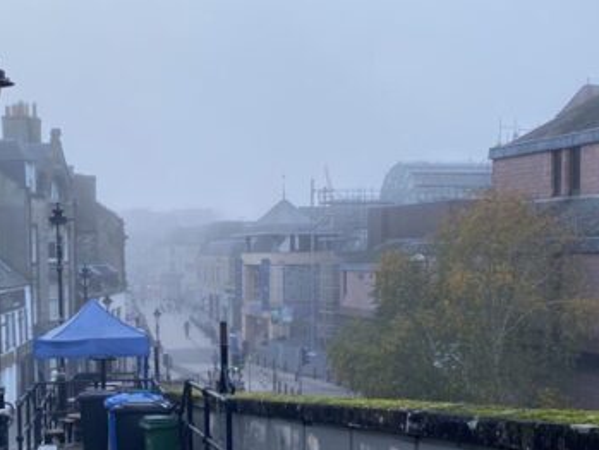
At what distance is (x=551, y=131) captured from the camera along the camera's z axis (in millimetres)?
44352

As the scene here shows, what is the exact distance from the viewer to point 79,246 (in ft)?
192

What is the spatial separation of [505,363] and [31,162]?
23.1 m

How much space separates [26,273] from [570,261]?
22.9 meters

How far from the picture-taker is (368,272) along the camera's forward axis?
2210 inches

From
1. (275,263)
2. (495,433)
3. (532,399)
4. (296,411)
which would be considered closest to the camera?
(495,433)

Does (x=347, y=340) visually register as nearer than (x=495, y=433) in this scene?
No

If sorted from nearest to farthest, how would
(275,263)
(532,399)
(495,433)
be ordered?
1. (495,433)
2. (532,399)
3. (275,263)

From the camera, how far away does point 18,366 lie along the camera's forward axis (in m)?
41.5

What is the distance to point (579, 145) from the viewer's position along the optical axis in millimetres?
41513

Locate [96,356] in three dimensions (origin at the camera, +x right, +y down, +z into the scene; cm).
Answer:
(-346, 224, 1683)

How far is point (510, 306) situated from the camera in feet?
115

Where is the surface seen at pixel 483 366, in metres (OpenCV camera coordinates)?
(6.32, 4.94, 35.47)

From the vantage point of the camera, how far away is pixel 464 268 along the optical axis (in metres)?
36.1

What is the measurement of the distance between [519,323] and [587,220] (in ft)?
18.4

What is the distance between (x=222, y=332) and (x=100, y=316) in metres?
5.55

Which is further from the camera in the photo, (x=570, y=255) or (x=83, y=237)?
(x=83, y=237)

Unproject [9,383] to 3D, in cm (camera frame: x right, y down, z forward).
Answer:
(-1216, 664, 4072)

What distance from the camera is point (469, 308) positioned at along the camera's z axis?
3588cm

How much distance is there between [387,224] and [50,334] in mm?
44174

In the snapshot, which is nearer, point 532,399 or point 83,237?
point 532,399

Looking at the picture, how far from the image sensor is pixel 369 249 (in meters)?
62.1

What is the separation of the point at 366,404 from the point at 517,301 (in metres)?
29.5
